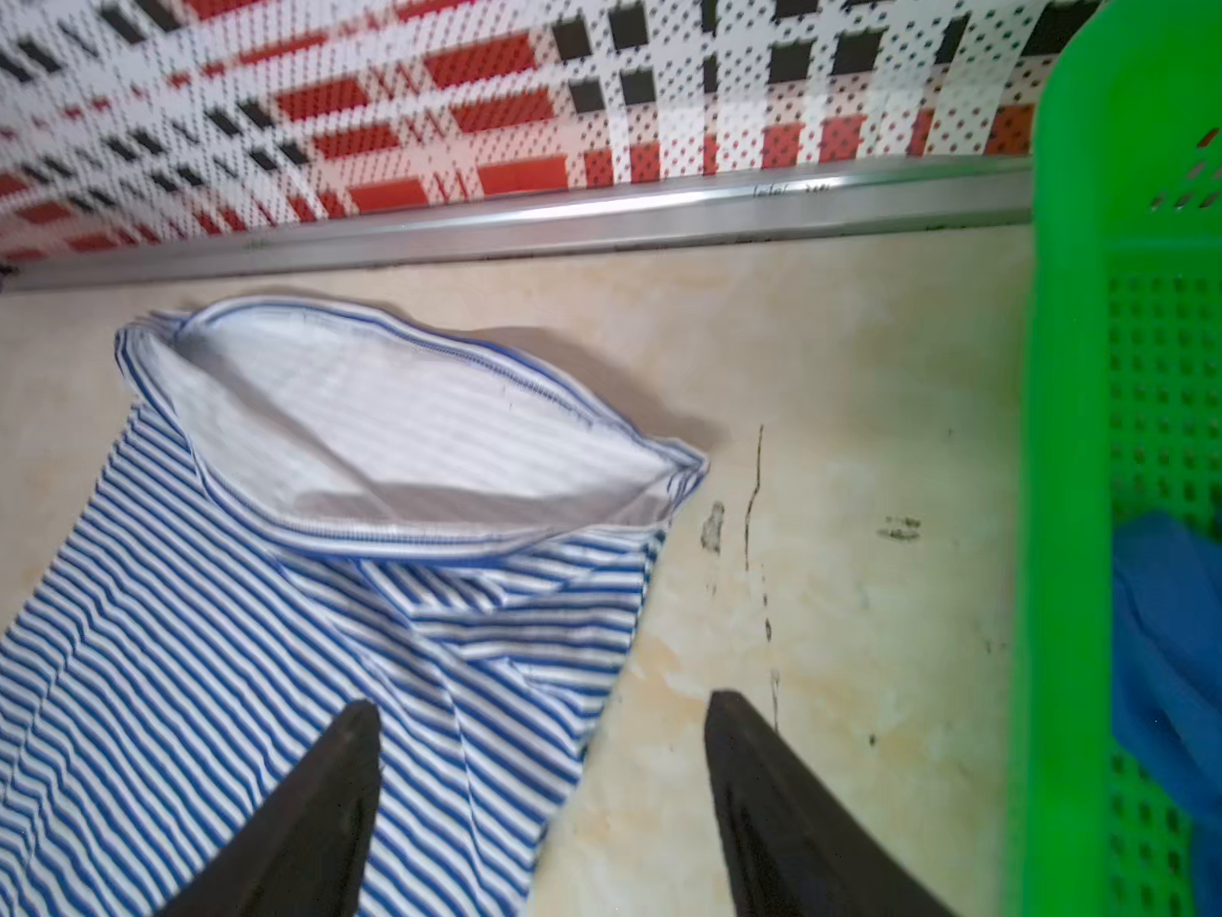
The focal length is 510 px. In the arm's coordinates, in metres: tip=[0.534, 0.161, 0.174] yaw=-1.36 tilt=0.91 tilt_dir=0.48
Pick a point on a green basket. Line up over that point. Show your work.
Green basket: pixel (1146, 345)
Spot straight below the gripper: (646, 703)
Gap right in the image ≈ 0.207 m
Gap up in the image ≈ 0.122 m
Image right, in the arm's axes = (cos(yaw), sin(yaw)) = (cos(-1.36), sin(-1.36)) = (0.209, -0.978)
Image up, in the arm's axes = (-sin(yaw), cos(yaw)) = (0.978, 0.209)
Move = gap right · image right + gap up · image up = 0.207 · (0.209, -0.978) + 0.122 · (0.978, 0.209) = (0.163, -0.177) m
Goal = tip + move = (0.534, 0.161) + (0.163, -0.177) = (0.697, -0.016) m
Length of the move = √(0.163² + (-0.177)²) = 0.241 m
Lined up already (within 0.02 m)? 0.241 ≥ 0.02, so no
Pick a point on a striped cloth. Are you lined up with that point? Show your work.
Striped cloth: pixel (377, 513)
Spot straight below the gripper: (646, 703)
Gap right in the image ≈ -0.148 m
Gap up in the image ≈ 0.093 m
Image right, in the arm's axes = (cos(yaw), sin(yaw)) = (cos(-1.36), sin(-1.36)) = (0.209, -0.978)
Image up, in the arm's axes = (-sin(yaw), cos(yaw)) = (0.978, 0.209)
Move = gap right · image right + gap up · image up = -0.148 · (0.209, -0.978) + 0.093 · (0.978, 0.209) = (0.060, 0.164) m
Goal = tip + move = (0.534, 0.161) + (0.060, 0.164) = (0.594, 0.325) m
Length of the move = √(0.060² + 0.164²) = 0.175 m
Lined up (within 0.02 m)? 0.175 ≥ 0.02, so no
